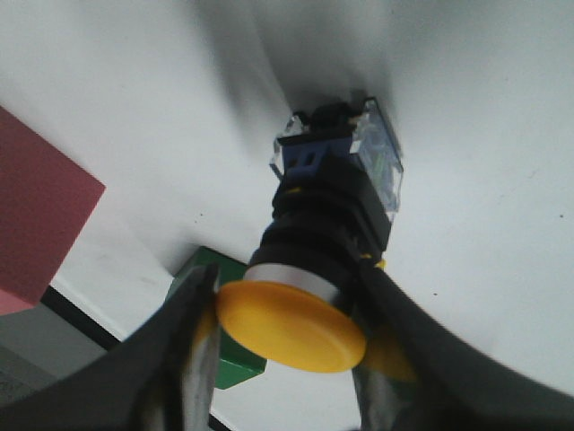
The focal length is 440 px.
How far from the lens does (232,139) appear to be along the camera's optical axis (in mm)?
156

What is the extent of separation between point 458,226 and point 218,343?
0.102 meters

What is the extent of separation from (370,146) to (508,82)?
0.129 ft

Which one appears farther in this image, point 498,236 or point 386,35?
point 498,236

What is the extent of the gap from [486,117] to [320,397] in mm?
292

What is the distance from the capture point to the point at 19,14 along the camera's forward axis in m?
0.133

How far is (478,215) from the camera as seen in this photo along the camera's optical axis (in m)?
0.161

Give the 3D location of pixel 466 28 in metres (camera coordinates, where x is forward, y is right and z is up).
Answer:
(0.109, 0.044, 0.041)

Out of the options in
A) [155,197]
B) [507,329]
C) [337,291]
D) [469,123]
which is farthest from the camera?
[507,329]

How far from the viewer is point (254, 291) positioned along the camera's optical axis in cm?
9.9

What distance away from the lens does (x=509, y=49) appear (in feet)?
0.365

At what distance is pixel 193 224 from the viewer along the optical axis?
20.2 centimetres

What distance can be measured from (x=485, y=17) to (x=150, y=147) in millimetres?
120

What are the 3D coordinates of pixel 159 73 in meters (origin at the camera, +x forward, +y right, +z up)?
(0.140, -0.041, 0.039)

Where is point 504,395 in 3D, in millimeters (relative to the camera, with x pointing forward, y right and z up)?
(62, 30, -28)

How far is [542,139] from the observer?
13.0 cm

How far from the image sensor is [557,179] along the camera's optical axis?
14.1cm

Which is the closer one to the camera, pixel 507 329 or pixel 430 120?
pixel 430 120

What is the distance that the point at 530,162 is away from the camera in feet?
0.453

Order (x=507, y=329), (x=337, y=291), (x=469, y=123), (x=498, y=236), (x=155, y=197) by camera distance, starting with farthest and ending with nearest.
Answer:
(x=507, y=329) → (x=155, y=197) → (x=498, y=236) → (x=469, y=123) → (x=337, y=291)

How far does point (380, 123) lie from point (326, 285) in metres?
0.057

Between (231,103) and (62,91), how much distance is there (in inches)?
2.42

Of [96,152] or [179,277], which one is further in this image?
[179,277]
